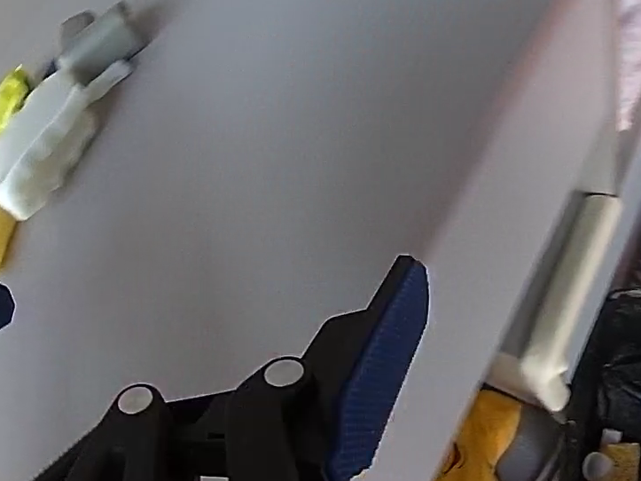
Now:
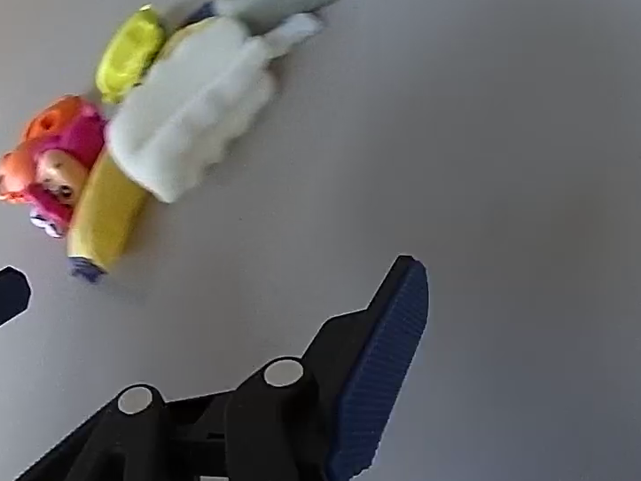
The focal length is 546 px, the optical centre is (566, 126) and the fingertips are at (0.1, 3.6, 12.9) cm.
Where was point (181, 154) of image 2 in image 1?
[28, 181]
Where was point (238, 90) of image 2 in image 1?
[66, 128]
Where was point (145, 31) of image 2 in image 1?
[13, 88]
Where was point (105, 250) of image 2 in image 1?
out of view
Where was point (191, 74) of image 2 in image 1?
[35, 120]
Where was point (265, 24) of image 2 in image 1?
[93, 72]
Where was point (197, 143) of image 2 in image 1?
[38, 172]
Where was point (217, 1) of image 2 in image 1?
[59, 58]
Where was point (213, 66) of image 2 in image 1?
[49, 111]
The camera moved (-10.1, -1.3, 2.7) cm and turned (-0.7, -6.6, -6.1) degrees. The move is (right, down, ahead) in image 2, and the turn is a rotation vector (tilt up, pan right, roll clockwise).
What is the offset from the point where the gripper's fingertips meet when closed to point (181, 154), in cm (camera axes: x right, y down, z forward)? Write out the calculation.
Match in image 1: (28, 181)
Lens distortion: too large to triangulate
Estimated depth ≈ 17.1 cm
Right of the camera ≈ -14.7 cm
Down from the camera ≈ 1.0 cm
From the fingertips = (right, down, depth) - fingertips = (-14.7, 1.0, 17.1) - (0.1, 3.6, 12.9) = (-14.8, -2.6, 4.2) cm
Would the fingertips close on that exact spot? no
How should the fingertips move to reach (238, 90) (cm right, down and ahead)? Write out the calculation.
Match in image 1: (66, 128)
Lens distortion: too large to triangulate
Estimated depth ≈ 19.5 cm
Right of the camera ≈ -13.5 cm
Down from the camera ≈ -1.5 cm
From the fingertips = (right, down, depth) - fingertips = (-13.5, -1.5, 19.5) - (0.1, 3.6, 12.9) = (-13.6, -5.1, 6.6) cm
Would the fingertips close on that exact spot? no
